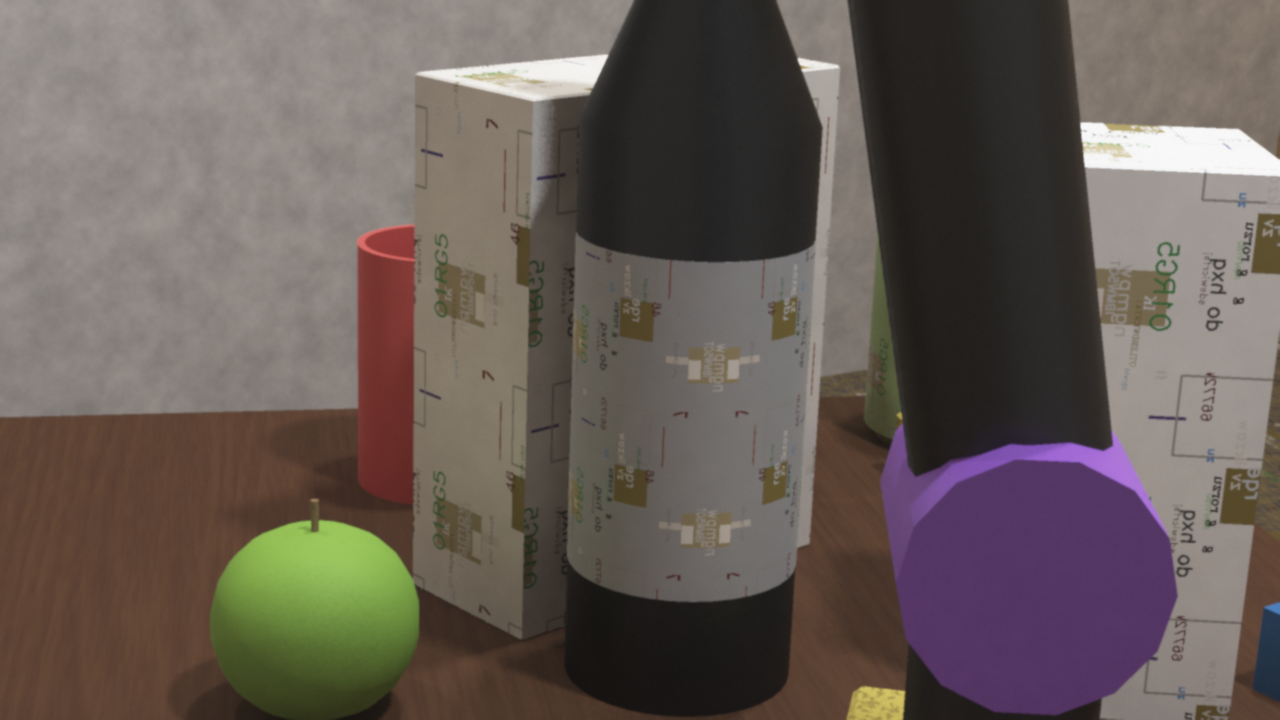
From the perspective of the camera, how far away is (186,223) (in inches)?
131.45

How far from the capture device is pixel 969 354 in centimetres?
38.7

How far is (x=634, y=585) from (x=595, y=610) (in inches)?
0.78

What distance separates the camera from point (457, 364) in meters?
0.700

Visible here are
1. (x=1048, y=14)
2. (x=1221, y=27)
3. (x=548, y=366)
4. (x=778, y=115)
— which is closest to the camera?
(x=1048, y=14)

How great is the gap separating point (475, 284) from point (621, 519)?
0.103 meters

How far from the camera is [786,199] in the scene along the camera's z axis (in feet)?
2.007

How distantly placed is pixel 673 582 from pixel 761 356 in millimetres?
77

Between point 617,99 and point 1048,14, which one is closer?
point 1048,14

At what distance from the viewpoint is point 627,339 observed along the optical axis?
620 millimetres

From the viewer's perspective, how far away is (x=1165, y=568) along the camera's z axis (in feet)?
1.268

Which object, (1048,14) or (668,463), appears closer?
(1048,14)

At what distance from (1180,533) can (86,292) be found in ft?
9.365

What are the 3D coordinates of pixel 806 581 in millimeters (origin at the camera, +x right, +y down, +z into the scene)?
(62, 83, 761)

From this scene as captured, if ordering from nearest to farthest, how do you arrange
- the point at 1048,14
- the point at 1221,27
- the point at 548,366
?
the point at 1048,14, the point at 548,366, the point at 1221,27

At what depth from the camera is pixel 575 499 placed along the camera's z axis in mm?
655

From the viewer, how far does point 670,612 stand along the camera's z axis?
0.640m

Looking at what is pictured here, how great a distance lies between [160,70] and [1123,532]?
3.031 m

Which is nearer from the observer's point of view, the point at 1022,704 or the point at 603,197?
the point at 1022,704

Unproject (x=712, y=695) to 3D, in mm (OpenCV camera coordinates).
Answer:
(23, 107, 649)

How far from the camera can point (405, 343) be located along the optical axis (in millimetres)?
805

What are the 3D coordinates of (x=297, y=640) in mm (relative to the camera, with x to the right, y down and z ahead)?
(-102, 84, 606)

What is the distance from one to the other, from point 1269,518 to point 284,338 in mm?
1705
